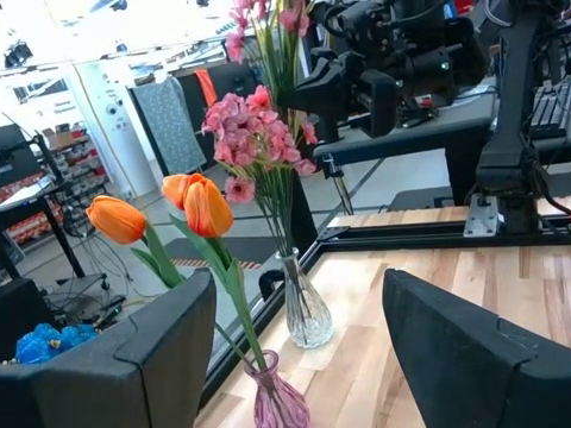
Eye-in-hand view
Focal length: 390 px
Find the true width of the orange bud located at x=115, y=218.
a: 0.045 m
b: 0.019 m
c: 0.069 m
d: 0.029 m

d

